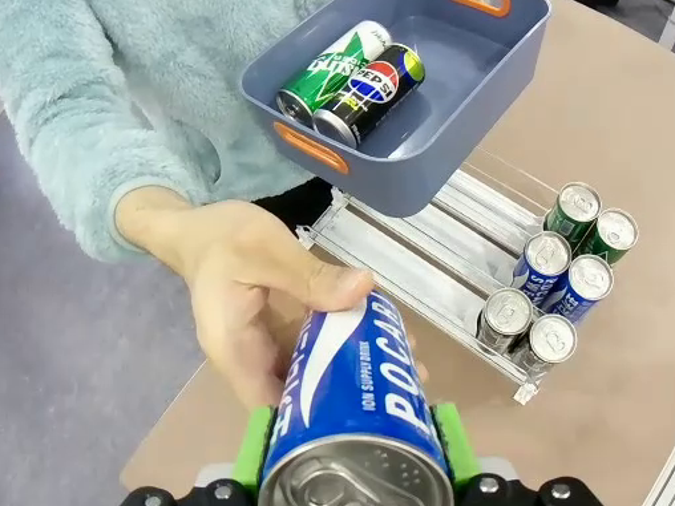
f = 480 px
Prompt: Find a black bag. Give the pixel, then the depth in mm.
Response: I'd need a view that shows the black bag, and this one doesn't.

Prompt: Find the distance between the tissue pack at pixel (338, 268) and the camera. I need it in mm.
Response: I can't answer that: there isn't a tissue pack in the photo.

Prompt: What is the depth value of pixel (207, 416) in mm?
Response: 610 mm or so.

Prompt: I'm trying to figure out if pixel (215, 75) or the blue can at pixel (343, 377) is closer to the camera. Which?
Response: It's the blue can at pixel (343, 377).

Prompt: What's the z-distance of pixel (172, 383) from the camera in mm?
Response: That's 1557 mm.

